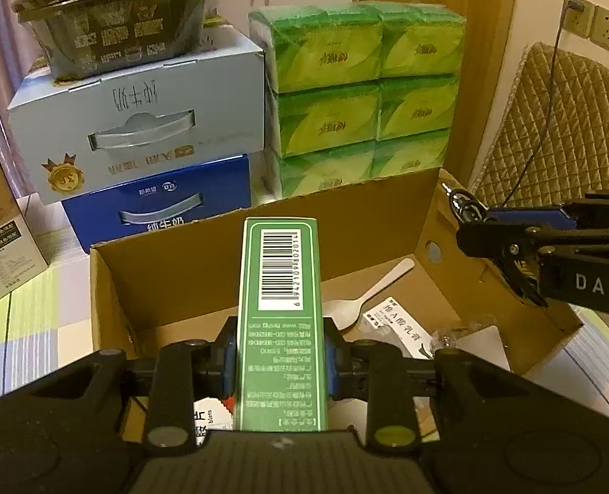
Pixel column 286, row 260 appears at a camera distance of 146 mm.
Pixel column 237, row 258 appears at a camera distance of 343 mm.
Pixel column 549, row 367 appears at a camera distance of 351 mm.
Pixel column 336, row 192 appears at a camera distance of 336 mm.
